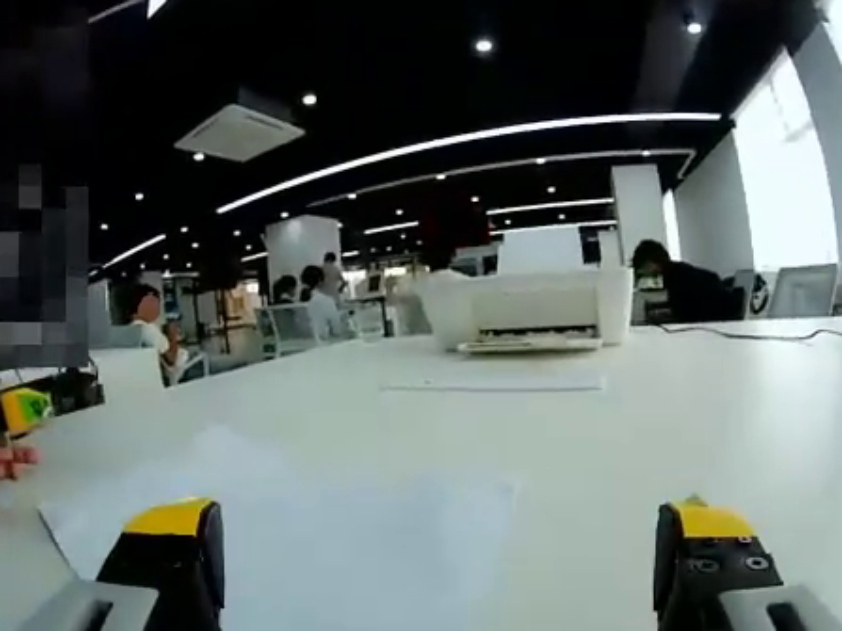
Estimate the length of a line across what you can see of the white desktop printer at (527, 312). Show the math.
Real span ≈ 40.2 cm
Endpoints: (427, 317), (629, 307)
Span in pixels = √((629 − 427)² + (317 − 307)²) = 202 px
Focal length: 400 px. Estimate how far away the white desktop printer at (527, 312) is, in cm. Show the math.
Distance = focal length × real span / span in pixels = 400 × 40.2 / 202 = 79.6 cm
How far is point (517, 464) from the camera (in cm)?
26.7
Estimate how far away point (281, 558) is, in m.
0.166
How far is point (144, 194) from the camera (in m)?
3.753
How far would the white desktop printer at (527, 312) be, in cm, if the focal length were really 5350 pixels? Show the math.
Distance = focal length × real span / span in pixels = 5350 × 40.2 / 202 = 1064.7 cm
